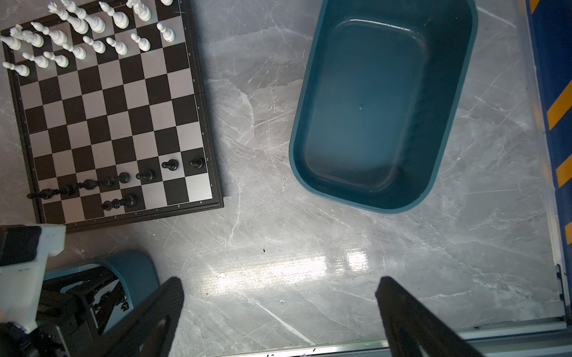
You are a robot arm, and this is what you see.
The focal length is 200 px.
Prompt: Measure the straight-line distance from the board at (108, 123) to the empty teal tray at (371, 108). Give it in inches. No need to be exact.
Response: 15

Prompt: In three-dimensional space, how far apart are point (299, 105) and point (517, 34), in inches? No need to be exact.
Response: 12

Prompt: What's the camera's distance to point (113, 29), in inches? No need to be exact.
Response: 12

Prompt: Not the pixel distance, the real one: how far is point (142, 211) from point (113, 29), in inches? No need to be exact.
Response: 10

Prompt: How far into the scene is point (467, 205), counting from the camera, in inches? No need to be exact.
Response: 11

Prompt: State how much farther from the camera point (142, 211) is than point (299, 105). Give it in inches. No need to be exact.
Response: 3

